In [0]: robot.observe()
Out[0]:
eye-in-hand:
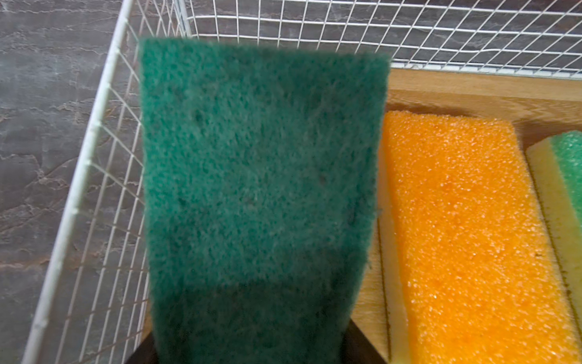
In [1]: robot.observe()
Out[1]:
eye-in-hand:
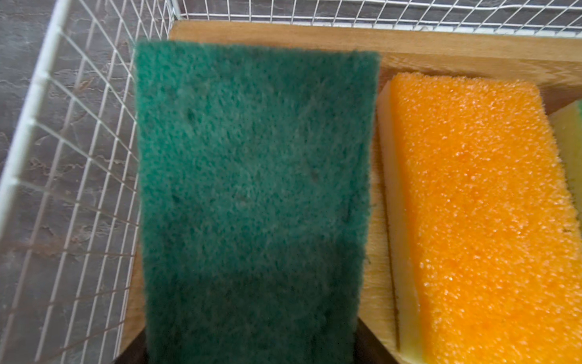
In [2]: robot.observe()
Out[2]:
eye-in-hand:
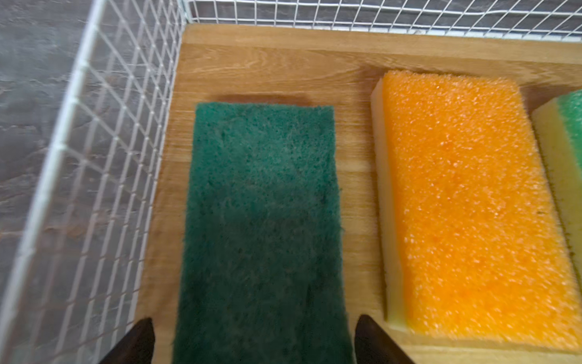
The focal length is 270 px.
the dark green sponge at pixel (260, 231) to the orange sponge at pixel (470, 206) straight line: 94 millimeters.
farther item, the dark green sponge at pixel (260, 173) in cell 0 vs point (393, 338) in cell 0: Point (393, 338) in cell 0.
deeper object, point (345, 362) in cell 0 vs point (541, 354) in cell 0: Point (541, 354) in cell 0.
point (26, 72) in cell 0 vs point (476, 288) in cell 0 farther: Point (26, 72) in cell 0.
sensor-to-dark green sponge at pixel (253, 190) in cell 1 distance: 74 millimeters.
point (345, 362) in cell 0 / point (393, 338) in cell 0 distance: 56 millimeters.
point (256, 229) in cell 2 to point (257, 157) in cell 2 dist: 32 millimeters.
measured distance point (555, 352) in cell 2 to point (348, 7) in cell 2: 204 millimeters.
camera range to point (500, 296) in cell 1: 111 millimeters.
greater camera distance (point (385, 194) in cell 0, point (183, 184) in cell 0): Point (385, 194) in cell 0.
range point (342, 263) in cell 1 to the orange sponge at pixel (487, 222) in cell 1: 72 millimeters.
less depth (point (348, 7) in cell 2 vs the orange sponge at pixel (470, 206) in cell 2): The orange sponge at pixel (470, 206) in cell 2.
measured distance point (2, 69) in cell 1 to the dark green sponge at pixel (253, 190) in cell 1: 189 millimeters.
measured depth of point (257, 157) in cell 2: 126 millimeters.
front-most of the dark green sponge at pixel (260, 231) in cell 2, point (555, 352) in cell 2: The dark green sponge at pixel (260, 231) in cell 2.
